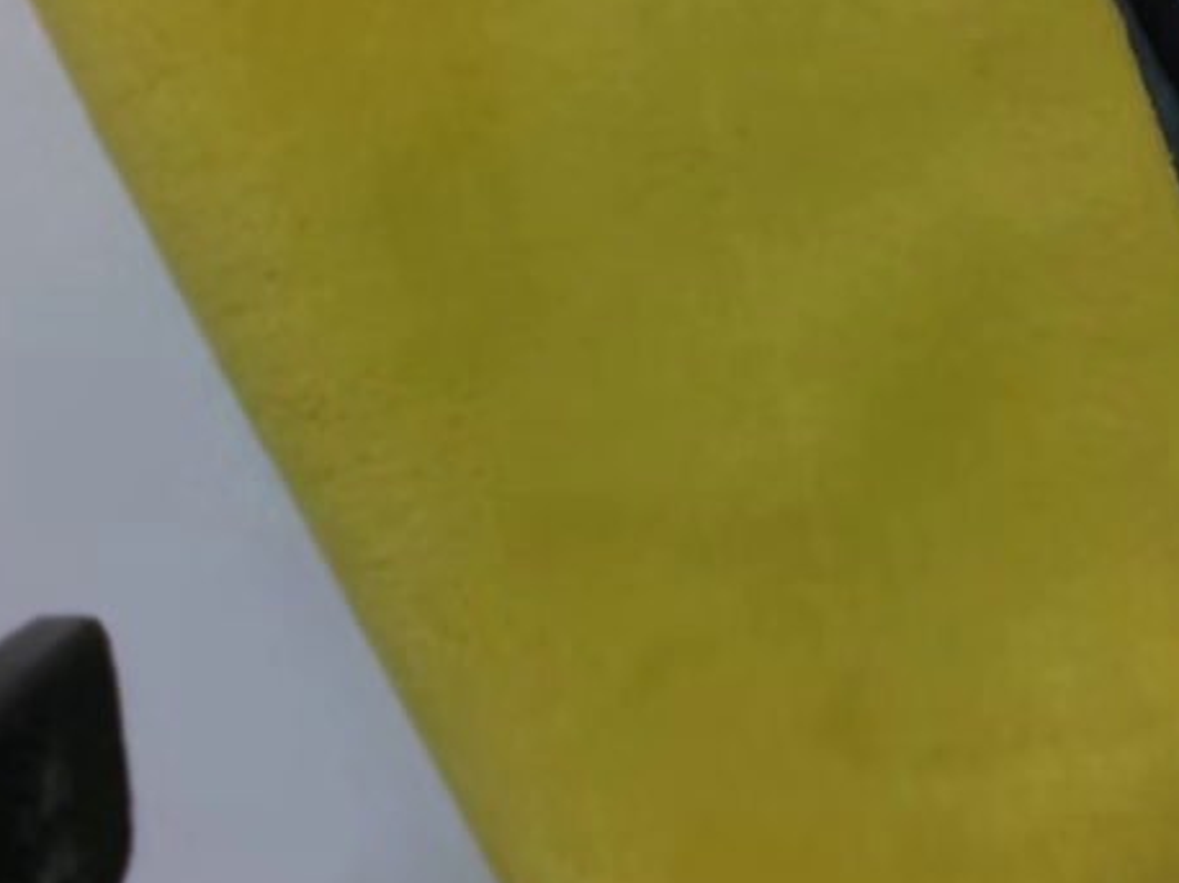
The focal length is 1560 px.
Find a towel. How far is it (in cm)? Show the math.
Position in the image: (613, 96)
Edge pixels: (263, 436), (1143, 92)
Size in pixels = sqrt((1143 - 263)**2 + (436 - 92)**2) = 945 px
True size ~ 12.8 cm
Depth = focal length * true size / size in pixels = 1560 * 12.8 / 945 = 21.1 cm
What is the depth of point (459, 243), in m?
0.20
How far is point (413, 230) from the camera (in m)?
0.20
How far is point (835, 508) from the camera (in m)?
0.21
